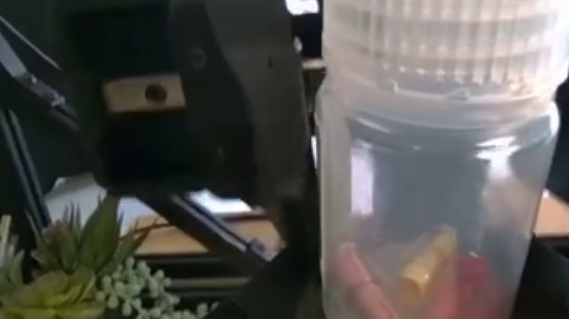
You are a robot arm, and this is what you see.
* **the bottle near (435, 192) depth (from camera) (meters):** 0.076
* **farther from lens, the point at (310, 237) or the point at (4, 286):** point at (4, 286)
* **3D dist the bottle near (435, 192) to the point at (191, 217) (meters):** 0.396
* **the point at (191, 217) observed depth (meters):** 0.457
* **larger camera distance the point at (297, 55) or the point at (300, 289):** point at (297, 55)
